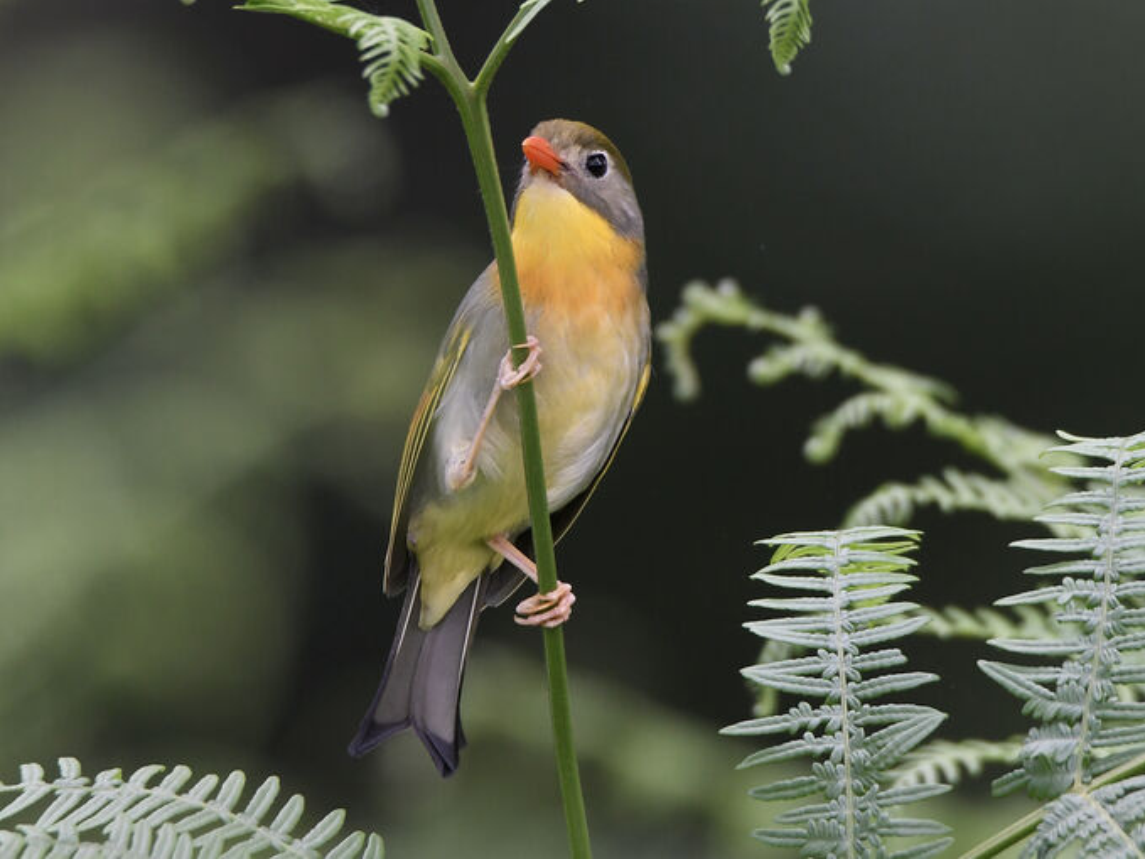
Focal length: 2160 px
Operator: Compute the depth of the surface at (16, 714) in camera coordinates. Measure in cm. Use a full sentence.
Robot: Seen from the camera, the surface at (16, 714) lies at a depth of 64.6 centimetres.
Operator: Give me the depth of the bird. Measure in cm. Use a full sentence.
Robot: The distance between the lens and the bird is 45.6 centimetres.
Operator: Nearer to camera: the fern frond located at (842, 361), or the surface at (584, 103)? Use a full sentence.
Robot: The fern frond located at (842, 361) and the surface at (584, 103) differ in depth, and the closer of them is the fern frond located at (842, 361).
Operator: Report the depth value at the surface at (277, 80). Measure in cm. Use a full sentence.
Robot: The surface at (277, 80) lies at roughly 66.9 centimetres from the camera.
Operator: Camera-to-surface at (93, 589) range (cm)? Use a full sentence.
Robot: The z-distance from the camera to the surface at (93, 589) is 65.9 centimetres.
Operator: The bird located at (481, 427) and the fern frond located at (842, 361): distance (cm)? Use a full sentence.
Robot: The vector from the bird located at (481, 427) to the fern frond located at (842, 361) has a length of 11.5 centimetres.
